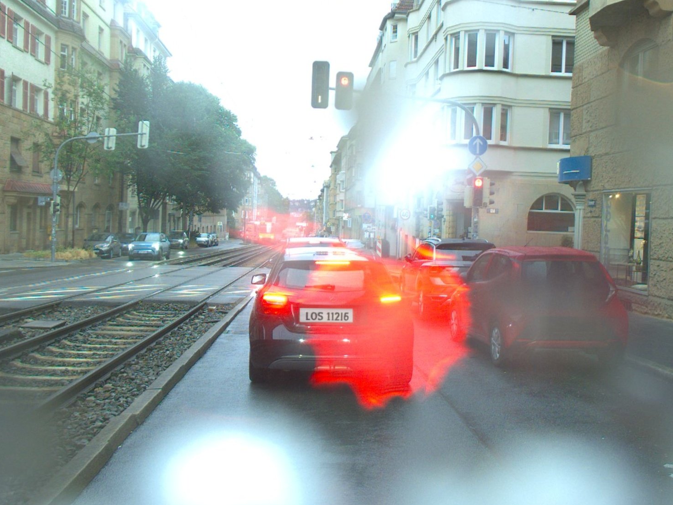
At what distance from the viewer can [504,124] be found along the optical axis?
3915 cm

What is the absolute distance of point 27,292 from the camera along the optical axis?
17.6 meters

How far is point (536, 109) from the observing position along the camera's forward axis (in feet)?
113

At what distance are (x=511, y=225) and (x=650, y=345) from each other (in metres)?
24.3

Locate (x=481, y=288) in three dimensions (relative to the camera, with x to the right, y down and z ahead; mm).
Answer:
(2021, 480, 10336)

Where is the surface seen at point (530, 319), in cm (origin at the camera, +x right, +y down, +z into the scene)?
(235, 77, 900)

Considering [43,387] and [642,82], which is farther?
[642,82]

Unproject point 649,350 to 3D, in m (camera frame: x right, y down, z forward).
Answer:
(4.18, 1.25, 9.96)

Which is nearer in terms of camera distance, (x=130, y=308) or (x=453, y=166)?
(x=130, y=308)

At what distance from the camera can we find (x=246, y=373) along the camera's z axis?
858 centimetres

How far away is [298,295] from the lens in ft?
24.8

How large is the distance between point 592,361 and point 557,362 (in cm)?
47

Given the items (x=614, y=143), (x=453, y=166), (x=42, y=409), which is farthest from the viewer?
(x=453, y=166)

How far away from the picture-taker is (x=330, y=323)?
7558mm

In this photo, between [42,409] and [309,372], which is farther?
[309,372]

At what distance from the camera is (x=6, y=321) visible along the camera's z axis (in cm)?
1300

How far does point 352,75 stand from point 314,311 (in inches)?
599

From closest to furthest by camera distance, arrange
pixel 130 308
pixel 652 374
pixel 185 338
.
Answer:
pixel 652 374 < pixel 185 338 < pixel 130 308

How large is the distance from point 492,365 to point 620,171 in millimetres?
8917

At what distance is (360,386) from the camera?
7616 millimetres

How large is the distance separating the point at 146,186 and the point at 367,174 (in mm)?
23866

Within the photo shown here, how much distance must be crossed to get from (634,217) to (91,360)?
12.8 m

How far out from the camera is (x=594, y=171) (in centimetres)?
1800
